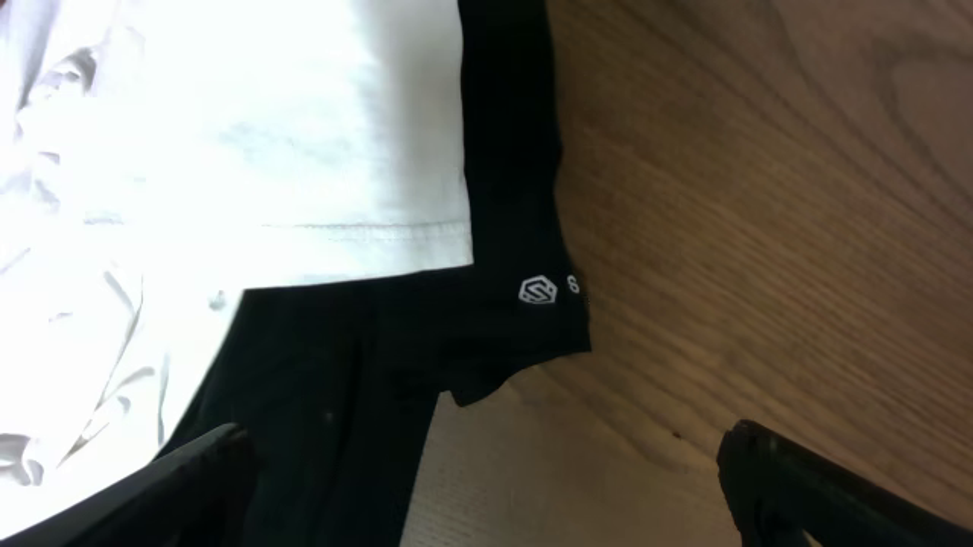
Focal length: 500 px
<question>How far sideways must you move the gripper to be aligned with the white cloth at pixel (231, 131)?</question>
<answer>Left 10.7 cm</answer>
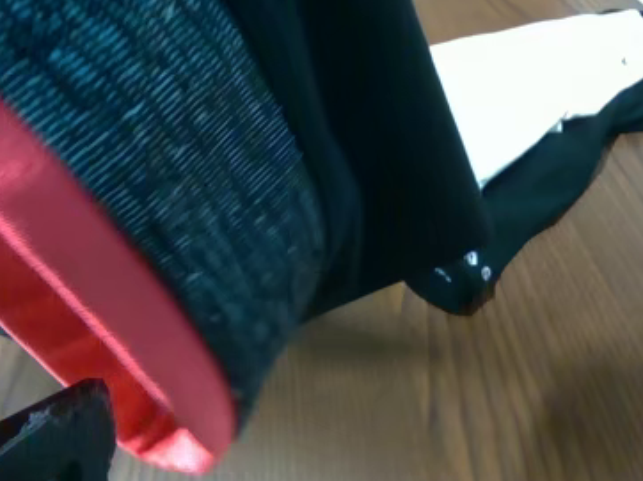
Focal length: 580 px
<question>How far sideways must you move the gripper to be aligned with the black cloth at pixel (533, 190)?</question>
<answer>Right 10.1 cm</answer>
